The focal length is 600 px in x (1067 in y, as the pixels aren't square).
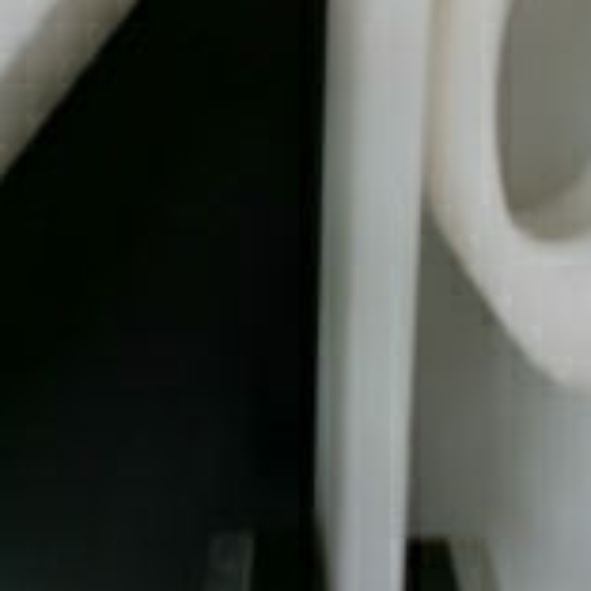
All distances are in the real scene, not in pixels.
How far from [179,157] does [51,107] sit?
0.020m

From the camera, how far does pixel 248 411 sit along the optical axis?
101 mm

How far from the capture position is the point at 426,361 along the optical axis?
3.14 inches

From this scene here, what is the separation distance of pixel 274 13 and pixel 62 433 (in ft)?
0.169

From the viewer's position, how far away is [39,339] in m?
0.097

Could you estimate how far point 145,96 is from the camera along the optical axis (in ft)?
0.313

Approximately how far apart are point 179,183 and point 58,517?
3.7 cm

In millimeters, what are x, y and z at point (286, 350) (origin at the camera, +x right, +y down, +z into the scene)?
(-2, 5, 101)

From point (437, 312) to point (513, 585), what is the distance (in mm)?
25

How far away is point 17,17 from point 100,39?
0.026m

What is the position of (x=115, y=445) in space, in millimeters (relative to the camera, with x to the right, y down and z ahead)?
(-30, 14, 100)

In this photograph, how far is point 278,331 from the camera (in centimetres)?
10.1

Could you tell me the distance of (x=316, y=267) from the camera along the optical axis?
100mm

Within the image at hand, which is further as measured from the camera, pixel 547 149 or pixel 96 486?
pixel 96 486

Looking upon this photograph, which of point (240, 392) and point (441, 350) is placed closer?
point (441, 350)

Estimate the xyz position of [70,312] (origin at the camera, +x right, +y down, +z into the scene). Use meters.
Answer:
(-0.036, 0.002, 0.097)

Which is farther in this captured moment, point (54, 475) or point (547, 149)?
point (54, 475)

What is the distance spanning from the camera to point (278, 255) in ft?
0.327

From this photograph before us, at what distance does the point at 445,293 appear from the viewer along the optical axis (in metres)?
0.078

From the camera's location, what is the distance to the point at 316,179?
0.099 meters

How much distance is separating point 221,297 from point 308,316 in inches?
0.58
